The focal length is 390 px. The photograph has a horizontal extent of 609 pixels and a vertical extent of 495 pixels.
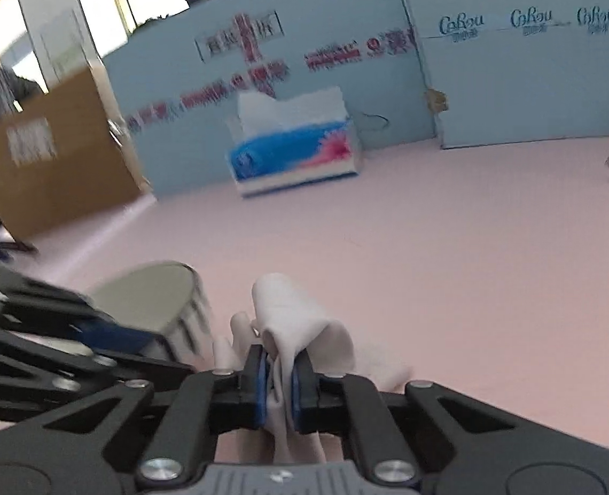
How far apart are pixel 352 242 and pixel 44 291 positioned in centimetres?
23.3

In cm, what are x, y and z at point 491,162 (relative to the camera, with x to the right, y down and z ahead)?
(20.7, -9.4, 39.8)

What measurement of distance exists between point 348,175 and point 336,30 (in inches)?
8.01

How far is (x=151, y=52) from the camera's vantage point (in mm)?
529

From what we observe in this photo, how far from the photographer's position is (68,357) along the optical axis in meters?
0.14

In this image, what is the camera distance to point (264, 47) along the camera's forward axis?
50.4 centimetres

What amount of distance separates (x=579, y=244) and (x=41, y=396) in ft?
1.05

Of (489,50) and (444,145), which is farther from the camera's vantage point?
(444,145)

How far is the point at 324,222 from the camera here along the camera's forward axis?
0.38m

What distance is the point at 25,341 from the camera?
0.13m

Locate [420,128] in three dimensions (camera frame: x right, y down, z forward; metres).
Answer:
(0.163, -0.166, 0.521)

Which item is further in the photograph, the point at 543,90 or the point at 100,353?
the point at 543,90

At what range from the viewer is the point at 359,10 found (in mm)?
456

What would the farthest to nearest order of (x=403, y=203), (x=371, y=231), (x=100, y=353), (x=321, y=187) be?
(x=321, y=187)
(x=403, y=203)
(x=371, y=231)
(x=100, y=353)

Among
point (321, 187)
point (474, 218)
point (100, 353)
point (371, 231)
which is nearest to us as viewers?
point (100, 353)

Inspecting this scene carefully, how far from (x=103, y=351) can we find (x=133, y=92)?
53.6cm

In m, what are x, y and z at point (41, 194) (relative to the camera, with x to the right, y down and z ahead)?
(-0.559, -0.118, 0.708)

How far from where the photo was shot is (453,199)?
346mm

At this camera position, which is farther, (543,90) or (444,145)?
(444,145)

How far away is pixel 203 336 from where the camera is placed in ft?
0.68

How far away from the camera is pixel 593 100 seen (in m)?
0.36

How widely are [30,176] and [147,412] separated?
839 mm

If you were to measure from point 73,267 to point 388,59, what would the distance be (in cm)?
51.6
